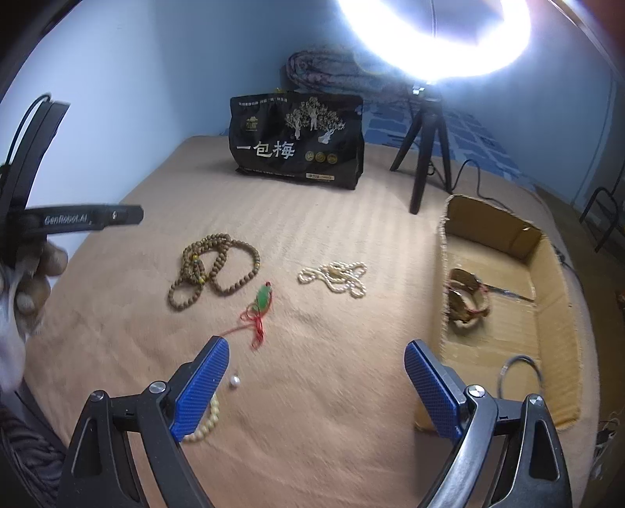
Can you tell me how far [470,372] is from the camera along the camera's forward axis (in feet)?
0.580

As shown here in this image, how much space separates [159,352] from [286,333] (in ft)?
0.468

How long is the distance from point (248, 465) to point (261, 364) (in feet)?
0.317

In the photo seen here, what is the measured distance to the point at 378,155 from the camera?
0.459 m

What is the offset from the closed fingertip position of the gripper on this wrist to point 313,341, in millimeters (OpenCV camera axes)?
(-3, 28, 88)

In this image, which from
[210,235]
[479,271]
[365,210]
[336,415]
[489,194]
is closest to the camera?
[336,415]

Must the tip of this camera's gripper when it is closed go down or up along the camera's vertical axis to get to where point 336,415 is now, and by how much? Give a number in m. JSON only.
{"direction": "down", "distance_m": 0.083}

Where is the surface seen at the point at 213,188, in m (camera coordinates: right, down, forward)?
(-0.184, -0.153, 0.394)

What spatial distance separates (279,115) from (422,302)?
1.141 ft

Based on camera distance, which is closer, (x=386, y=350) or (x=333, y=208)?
(x=386, y=350)

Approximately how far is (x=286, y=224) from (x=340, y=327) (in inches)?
6.47

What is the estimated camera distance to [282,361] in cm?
20.5

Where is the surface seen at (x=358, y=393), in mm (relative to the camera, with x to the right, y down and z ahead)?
(37, 104, 184)

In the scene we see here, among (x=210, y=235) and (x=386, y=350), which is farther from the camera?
(x=210, y=235)

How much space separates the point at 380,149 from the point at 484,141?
1.954 feet

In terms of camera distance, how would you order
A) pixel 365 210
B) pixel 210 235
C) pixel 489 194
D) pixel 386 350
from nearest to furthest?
pixel 386 350, pixel 210 235, pixel 365 210, pixel 489 194

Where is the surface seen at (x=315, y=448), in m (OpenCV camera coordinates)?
(0.001, 0.143, 0.156)

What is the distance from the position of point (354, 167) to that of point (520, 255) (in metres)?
0.290

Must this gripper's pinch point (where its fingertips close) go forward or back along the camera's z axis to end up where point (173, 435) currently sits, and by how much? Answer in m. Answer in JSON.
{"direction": "back", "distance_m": 0.079}

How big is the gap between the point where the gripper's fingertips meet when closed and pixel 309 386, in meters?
0.088

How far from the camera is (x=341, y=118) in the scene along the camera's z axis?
1.002ft

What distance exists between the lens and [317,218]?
326 mm

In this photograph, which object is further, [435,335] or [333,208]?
[333,208]

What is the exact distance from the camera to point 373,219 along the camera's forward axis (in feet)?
1.059

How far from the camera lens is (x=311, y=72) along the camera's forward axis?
812mm

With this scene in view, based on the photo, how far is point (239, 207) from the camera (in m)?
0.350

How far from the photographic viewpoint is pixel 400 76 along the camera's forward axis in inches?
28.87
